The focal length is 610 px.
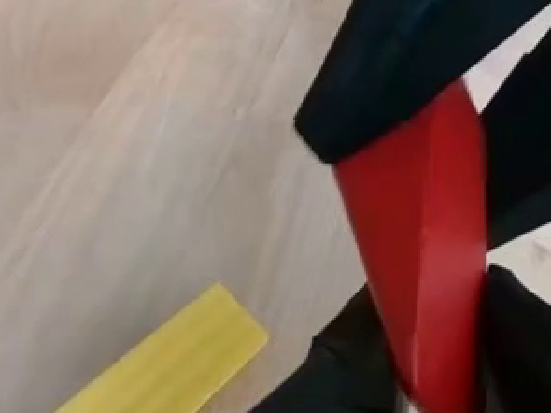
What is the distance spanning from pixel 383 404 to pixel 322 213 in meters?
0.18

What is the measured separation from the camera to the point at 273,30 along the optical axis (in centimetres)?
27.8

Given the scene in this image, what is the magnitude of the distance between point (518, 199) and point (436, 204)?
0.03 meters

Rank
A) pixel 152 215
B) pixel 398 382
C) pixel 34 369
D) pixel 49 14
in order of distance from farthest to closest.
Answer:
pixel 49 14, pixel 152 215, pixel 34 369, pixel 398 382

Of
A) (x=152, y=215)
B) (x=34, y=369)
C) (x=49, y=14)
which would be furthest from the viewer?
(x=49, y=14)

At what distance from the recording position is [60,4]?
0.794ft

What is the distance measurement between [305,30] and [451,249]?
8.72 inches

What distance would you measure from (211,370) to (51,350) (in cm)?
4.4

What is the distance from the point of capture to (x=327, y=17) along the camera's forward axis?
29.7 centimetres

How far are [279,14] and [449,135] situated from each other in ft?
0.70

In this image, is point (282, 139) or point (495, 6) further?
point (282, 139)

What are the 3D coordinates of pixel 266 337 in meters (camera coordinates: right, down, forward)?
(-0.002, 0.039, 0.189)

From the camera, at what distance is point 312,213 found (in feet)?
0.77

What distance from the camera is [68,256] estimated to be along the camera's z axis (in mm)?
195

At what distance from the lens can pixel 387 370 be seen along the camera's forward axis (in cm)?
6.8

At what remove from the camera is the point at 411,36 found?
0.08m

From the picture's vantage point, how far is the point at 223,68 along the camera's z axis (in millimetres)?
256

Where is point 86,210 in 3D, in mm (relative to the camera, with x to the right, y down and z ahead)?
(-58, 1, 205)

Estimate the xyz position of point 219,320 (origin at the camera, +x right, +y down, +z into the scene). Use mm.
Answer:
(-15, 34, 187)

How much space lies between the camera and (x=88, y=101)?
22.5cm

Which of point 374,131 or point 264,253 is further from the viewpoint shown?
point 264,253
